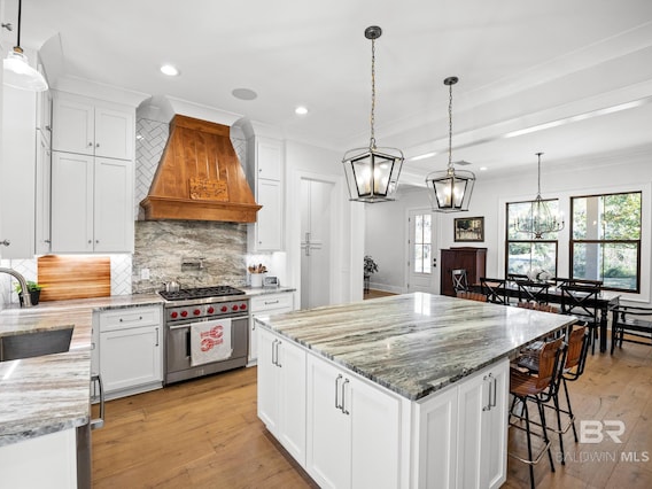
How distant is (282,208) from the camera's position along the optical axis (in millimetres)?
4356

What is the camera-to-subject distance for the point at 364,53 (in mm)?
2608

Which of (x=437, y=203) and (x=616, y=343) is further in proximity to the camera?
(x=616, y=343)

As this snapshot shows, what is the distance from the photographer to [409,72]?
289cm

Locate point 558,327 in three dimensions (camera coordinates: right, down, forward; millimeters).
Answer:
(1662, 597, 2412)

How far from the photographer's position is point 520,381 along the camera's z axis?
7.40 ft

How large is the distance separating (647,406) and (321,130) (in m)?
4.42

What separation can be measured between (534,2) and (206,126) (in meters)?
3.13

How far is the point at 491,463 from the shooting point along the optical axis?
1.88 m

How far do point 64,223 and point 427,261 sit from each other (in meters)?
7.55

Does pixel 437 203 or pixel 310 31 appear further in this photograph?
pixel 437 203

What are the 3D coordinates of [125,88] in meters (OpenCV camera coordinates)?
(-1.95, -1.51, 3.14)

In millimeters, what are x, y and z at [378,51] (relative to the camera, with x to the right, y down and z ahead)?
(400, -1498, 2564)

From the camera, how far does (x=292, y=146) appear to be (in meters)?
4.45

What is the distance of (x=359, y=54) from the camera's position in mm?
2620

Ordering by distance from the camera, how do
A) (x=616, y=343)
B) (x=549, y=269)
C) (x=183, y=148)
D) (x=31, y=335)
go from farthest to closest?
(x=549, y=269) → (x=616, y=343) → (x=183, y=148) → (x=31, y=335)

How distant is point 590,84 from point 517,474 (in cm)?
309

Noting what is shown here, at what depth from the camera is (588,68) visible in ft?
8.72

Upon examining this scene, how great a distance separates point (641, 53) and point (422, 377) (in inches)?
114

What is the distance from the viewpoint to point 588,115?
307 cm

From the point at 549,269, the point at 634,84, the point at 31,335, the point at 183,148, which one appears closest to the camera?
the point at 31,335

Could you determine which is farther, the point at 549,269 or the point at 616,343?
the point at 549,269

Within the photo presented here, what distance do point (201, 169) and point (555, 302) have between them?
5.21 m
